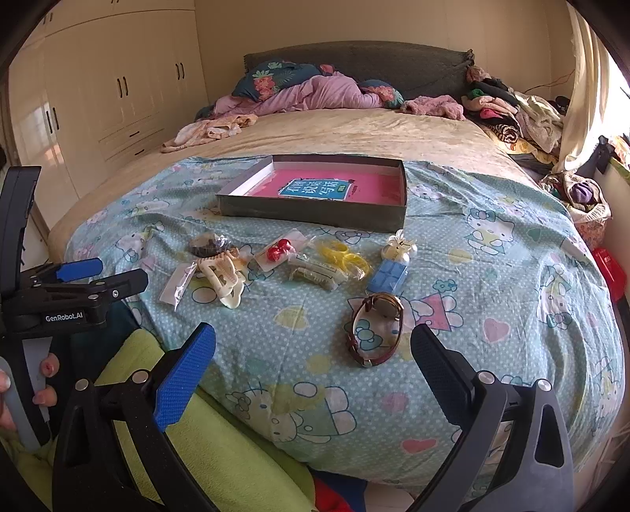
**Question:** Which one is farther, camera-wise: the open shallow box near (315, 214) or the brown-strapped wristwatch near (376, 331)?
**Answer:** the open shallow box

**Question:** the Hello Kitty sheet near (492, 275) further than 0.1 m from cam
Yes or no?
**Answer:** yes

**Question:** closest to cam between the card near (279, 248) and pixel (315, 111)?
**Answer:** the card near (279, 248)

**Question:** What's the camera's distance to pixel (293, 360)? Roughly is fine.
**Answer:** 0.21 m

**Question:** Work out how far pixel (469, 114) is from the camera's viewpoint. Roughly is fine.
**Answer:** 1.28 m

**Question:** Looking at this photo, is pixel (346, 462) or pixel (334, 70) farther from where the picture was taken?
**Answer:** pixel (334, 70)

